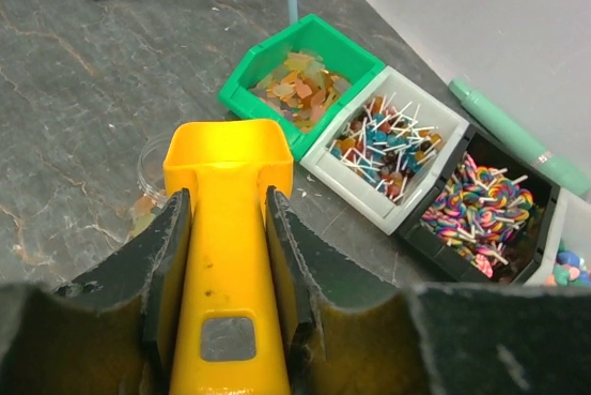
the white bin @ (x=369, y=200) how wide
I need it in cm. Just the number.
11.9
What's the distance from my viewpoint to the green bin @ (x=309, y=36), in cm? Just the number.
60.8
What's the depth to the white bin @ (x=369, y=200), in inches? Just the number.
18.8
